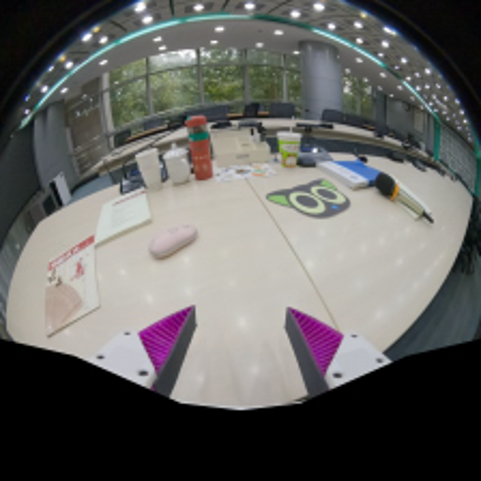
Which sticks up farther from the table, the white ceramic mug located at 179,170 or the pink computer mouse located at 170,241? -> The white ceramic mug.
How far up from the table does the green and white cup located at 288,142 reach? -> Around 134 millimeters.
